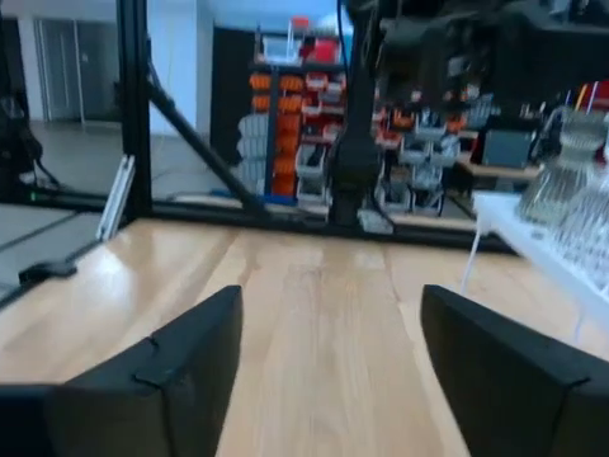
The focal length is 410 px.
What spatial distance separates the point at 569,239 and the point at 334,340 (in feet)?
0.736

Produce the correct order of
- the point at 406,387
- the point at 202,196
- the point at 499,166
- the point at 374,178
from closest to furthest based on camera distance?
1. the point at 406,387
2. the point at 374,178
3. the point at 202,196
4. the point at 499,166

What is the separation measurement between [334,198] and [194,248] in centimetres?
24.7

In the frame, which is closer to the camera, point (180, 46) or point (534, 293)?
point (534, 293)

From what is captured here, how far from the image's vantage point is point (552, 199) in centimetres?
34.6

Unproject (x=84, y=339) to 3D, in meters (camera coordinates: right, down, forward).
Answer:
(-0.207, 0.104, 0.376)

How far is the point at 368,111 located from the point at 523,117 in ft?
5.944

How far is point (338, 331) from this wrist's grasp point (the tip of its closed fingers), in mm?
337

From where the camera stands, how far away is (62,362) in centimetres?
34.5

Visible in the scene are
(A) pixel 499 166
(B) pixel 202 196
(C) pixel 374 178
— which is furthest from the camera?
(A) pixel 499 166

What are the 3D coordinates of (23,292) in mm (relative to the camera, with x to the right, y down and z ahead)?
(-314, 72, 445)

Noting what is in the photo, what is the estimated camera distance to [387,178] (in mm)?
2357

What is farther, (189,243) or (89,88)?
(89,88)

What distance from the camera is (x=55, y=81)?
175.09 inches

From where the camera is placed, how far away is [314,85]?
7.562ft

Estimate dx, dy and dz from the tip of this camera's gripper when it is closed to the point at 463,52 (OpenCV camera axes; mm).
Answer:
(89, -125, 140)

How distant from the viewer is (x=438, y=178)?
2.268 meters

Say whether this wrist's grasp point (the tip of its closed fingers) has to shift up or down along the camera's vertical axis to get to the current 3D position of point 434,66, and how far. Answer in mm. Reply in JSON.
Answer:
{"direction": "up", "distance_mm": 115}

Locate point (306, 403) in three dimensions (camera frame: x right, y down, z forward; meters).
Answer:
(0.001, 0.140, 0.330)

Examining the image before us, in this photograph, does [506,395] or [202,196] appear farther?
[202,196]

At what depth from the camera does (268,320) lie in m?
0.441

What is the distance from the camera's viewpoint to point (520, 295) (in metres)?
0.561

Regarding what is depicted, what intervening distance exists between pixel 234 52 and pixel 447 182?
256.9 centimetres

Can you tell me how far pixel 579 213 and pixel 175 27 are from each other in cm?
479.3

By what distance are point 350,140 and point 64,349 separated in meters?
0.476

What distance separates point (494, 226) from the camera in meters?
0.345

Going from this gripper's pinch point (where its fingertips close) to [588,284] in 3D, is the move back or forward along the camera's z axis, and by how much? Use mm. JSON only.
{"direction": "forward", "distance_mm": 110}
